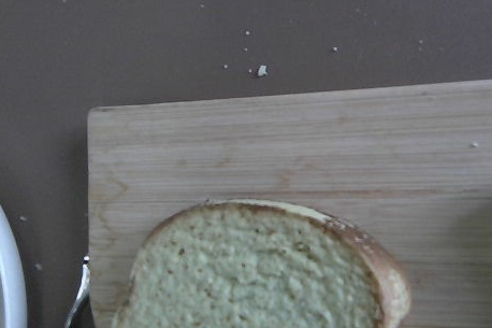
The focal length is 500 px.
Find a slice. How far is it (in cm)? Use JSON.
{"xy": [262, 301], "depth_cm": 15.3}
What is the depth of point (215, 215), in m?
0.162
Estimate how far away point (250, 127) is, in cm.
20.0
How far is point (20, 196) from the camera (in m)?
0.244
